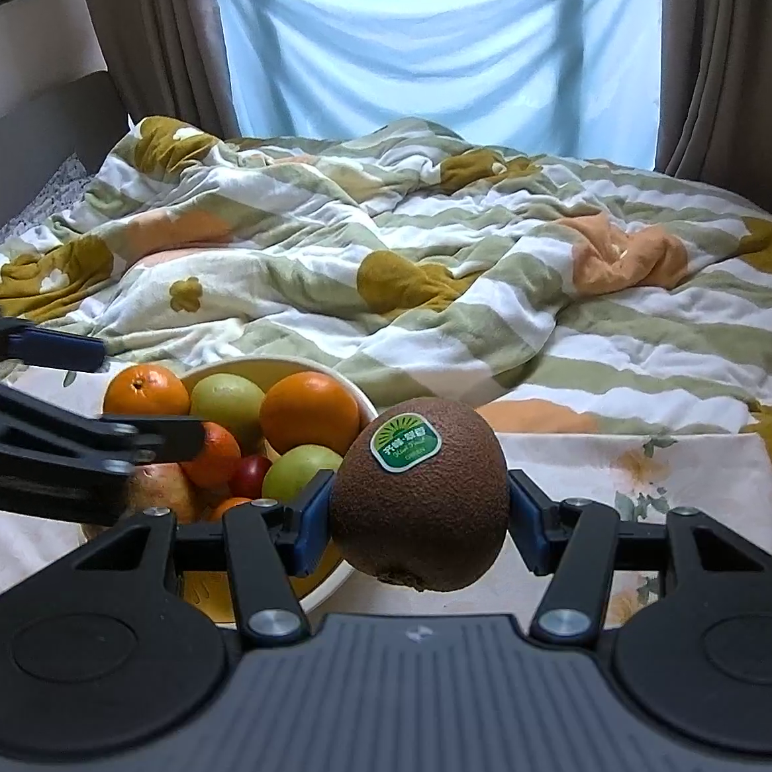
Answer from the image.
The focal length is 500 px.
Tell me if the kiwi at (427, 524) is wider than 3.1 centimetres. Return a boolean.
True
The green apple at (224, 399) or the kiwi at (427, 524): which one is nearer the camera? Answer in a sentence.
The closer one is the kiwi.
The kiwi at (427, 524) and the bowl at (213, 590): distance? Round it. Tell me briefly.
Looks like 18 centimetres.
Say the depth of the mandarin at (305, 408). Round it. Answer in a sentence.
I'd estimate 26 centimetres.
